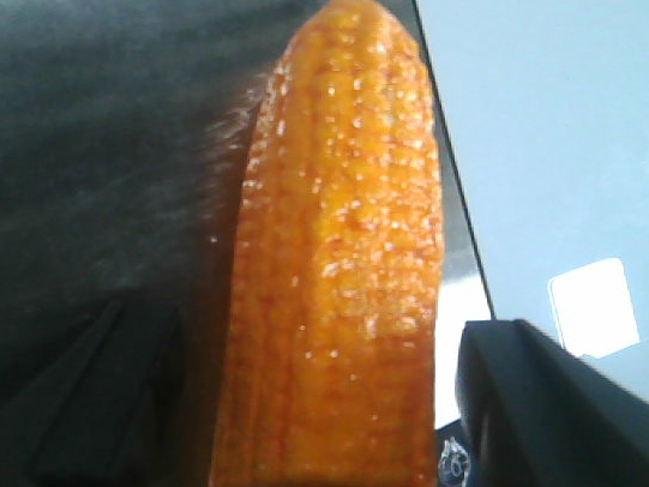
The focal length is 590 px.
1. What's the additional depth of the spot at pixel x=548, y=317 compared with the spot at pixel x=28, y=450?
15.6 cm.
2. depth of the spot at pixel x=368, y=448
9.4 cm.
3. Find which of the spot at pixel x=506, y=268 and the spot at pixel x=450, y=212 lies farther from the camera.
The spot at pixel x=506, y=268.
